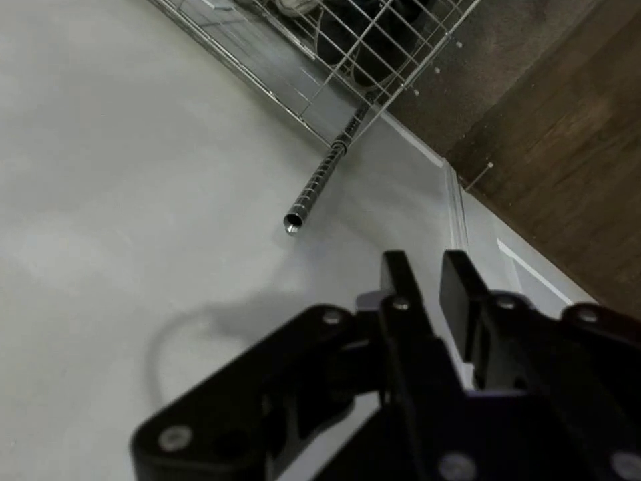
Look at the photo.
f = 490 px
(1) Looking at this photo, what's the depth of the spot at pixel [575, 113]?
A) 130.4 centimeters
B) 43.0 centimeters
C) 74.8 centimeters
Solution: A
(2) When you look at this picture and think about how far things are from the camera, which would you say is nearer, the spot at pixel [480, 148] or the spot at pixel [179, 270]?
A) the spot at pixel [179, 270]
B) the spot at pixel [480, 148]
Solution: A
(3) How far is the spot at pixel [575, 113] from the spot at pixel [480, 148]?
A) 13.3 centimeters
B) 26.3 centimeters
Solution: B
